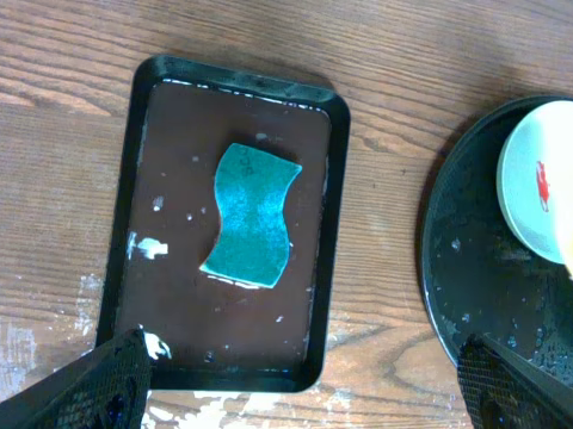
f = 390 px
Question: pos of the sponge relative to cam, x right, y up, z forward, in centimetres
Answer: (-4.8, -0.1, 34.5)

